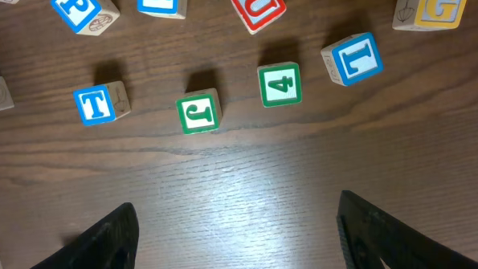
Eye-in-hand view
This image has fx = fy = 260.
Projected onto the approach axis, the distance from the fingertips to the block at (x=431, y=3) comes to 12.3 centimeters.
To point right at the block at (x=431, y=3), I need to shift 13.6 centimeters to the right and 7.2 centimeters up.
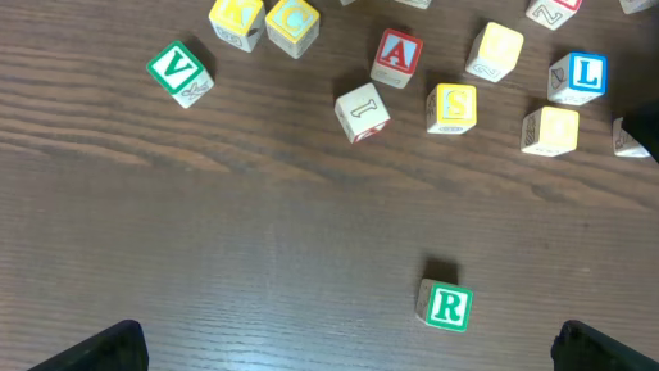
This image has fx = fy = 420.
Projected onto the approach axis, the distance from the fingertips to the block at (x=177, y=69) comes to 23.0 centimeters.
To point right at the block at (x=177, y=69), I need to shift 11.9 centimeters to the left and 2.5 centimeters up.
